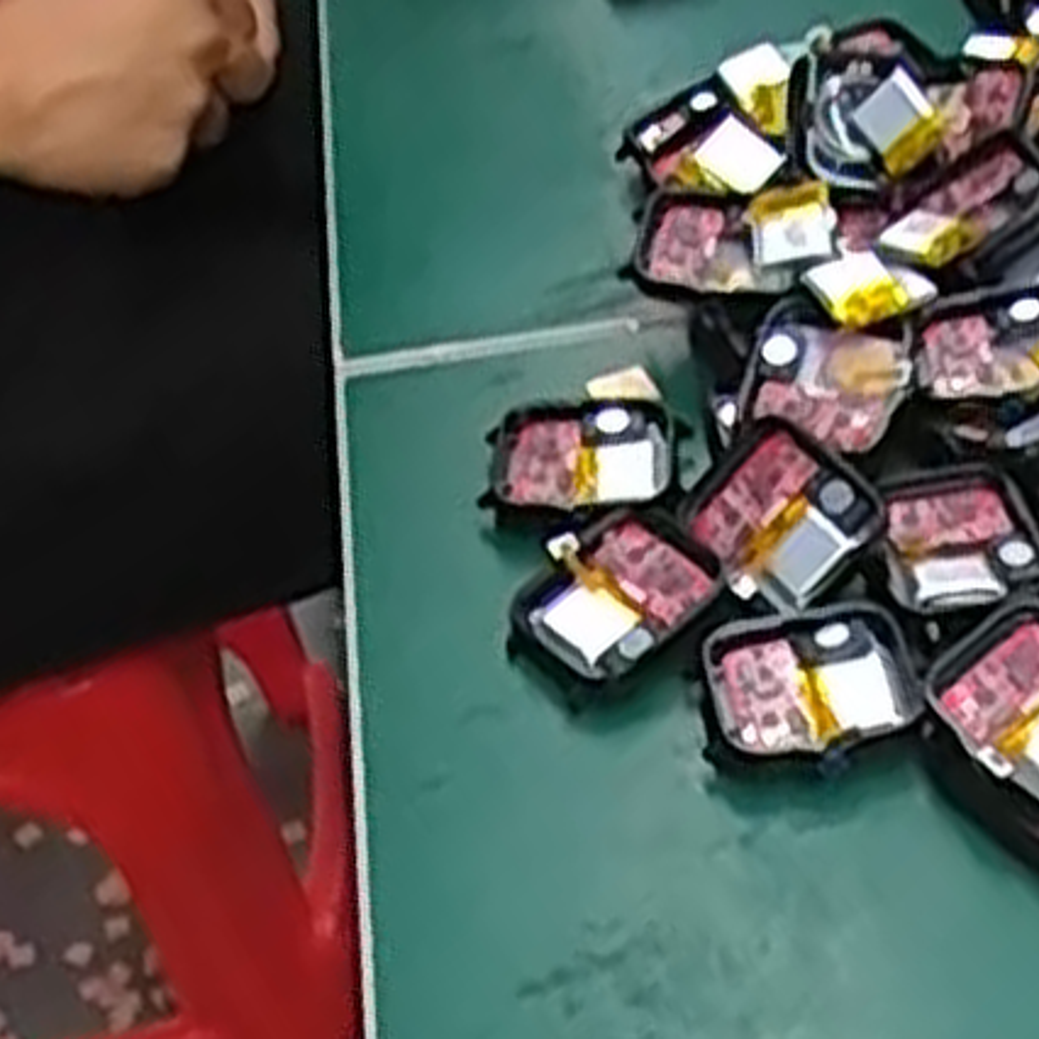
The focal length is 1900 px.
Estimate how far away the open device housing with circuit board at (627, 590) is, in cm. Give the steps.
Opposite edges: (670, 521), (544, 669)
Real size ≈ 4.3 cm
Size in the image = √((670 − 544)² + (669 − 521)²) = 194 px
Distance from the camera = focal length × real size / size in the image = 1900 × 4.3 / 194 = 42.1 cm
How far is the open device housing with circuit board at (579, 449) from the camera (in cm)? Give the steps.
Opposite edges: (489, 464), (675, 455)
Real size ≈ 4.4 cm
Size in the image = √((675 − 489)² + (464 − 455)²) = 186 px
Distance from the camera = focal length × real size / size in the image = 1900 × 4.4 / 186 = 44.9 cm
